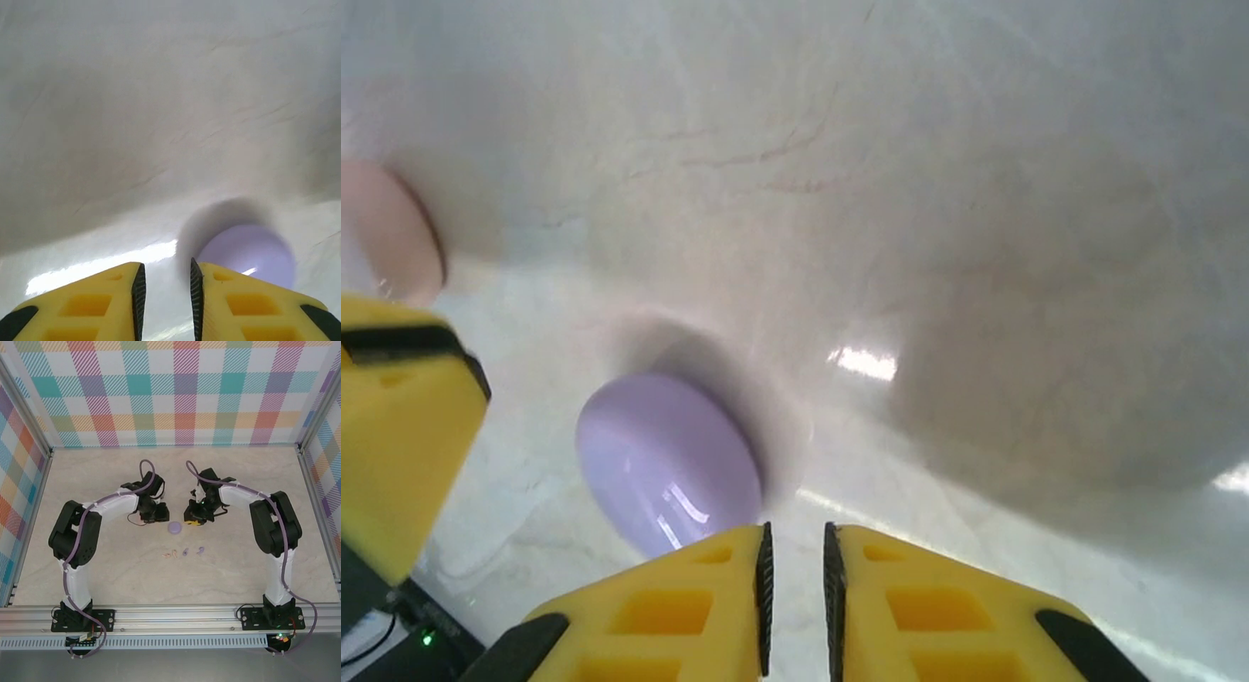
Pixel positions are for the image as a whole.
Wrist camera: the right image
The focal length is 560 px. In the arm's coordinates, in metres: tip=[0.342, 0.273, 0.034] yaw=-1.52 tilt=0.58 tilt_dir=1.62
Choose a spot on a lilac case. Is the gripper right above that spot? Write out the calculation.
Lilac case: pixel (667, 455)
Going straight down, the gripper lands at: (860, 477)
Error right in the picture ≈ -0.036 m
Error up in the picture ≈ 0.001 m
Picture right, in the arm's axes = (cos(yaw), sin(yaw)) = (cos(-1.52), sin(-1.52)) = (0.051, -0.999)
Picture up, in the arm's axes = (-sin(yaw), cos(yaw)) = (0.999, 0.051)
Move = error right × picture right + error up × picture up = -0.036 × (0.051, -0.999) + 0.001 × (0.999, 0.051) = (-0.001, 0.036) m
Target = tip + move = (0.342, 0.273) + (-0.001, 0.036) = (0.341, 0.309) m
Distance to move = √((-0.001)² + 0.036²) = 0.036 m
Lined up (within 0.02 m)? 0.036 ≥ 0.02, so no
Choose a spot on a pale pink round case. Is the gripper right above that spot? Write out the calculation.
Pale pink round case: pixel (391, 228)
Going straight down, the gripper lands at: (860, 477)
Error right in the picture ≈ -0.143 m
Error up in the picture ≈ 0.034 m
Picture right, in the arm's axes = (cos(yaw), sin(yaw)) = (cos(-1.52), sin(-1.52)) = (0.051, -0.999)
Picture up, in the arm's axes = (-sin(yaw), cos(yaw)) = (0.999, 0.051)
Move = error right × picture right + error up × picture up = -0.143 × (0.051, -0.999) + 0.034 × (0.999, 0.051) = (0.027, 0.145) m
Target = tip + move = (0.342, 0.273) + (0.027, 0.145) = (0.369, 0.418) m
Distance to move = √(0.027² + 0.145²) = 0.147 m
Lined up (within 0.02 m)? 0.147 ≥ 0.02, so no
